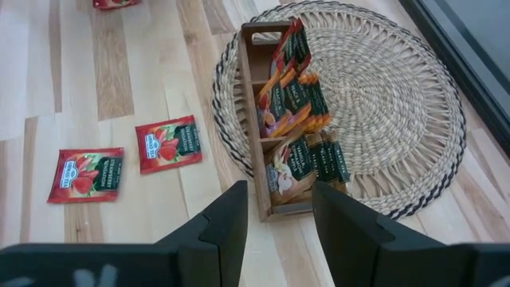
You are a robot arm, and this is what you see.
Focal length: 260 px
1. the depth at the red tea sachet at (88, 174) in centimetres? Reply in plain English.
About 30 centimeters from the camera.
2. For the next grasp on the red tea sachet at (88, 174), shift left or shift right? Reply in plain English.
Going by the photo, left.
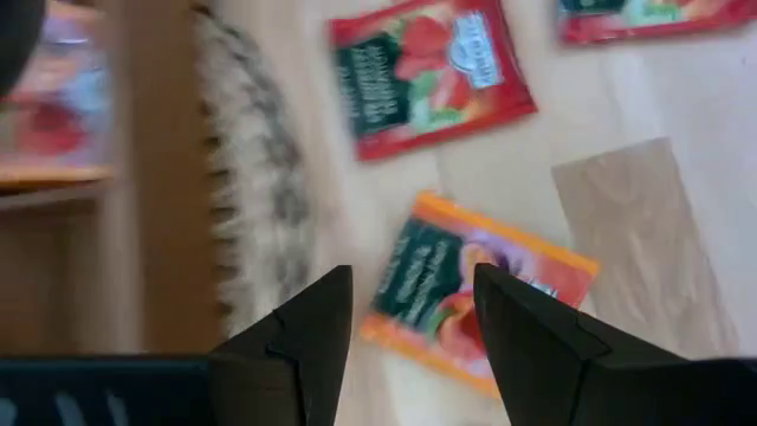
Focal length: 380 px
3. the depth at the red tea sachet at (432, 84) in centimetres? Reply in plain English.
About 16 centimeters from the camera.
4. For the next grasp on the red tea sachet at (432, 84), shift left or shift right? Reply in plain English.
Going by the photo, right.
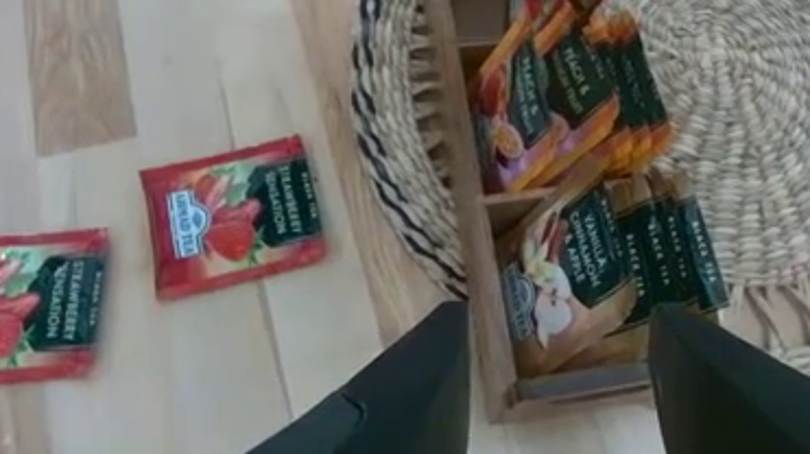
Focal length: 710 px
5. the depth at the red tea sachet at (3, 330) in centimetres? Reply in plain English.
About 30 centimeters from the camera.
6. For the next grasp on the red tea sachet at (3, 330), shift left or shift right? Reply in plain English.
Going by the photo, left.
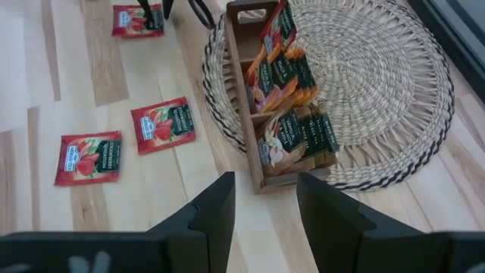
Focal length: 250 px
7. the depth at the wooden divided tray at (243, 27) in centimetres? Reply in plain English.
About 35 centimeters from the camera.
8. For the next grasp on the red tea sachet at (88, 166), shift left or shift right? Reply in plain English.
Going by the photo, left.
